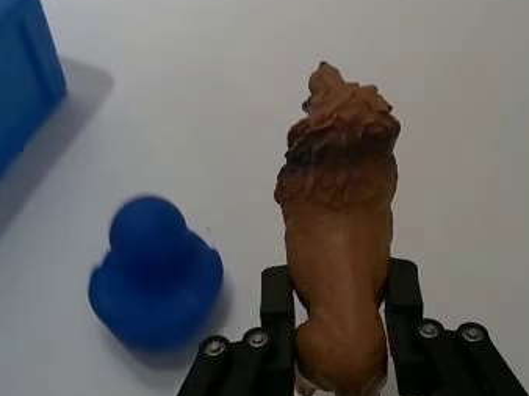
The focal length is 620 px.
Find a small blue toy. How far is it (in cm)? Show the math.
Pixel: (155, 284)
Endpoints: (126, 343), (183, 217)
Apparent size = sqrt((183 - 126)^2 + (343 - 217)^2) = 138 px
Actual size: about 4.5 cm
Depth = focal length * actual size / apparent size = 620 * 4.5 / 138 = 20.2 cm
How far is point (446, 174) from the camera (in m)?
0.28
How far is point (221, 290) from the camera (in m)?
0.24
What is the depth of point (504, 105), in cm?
31.4
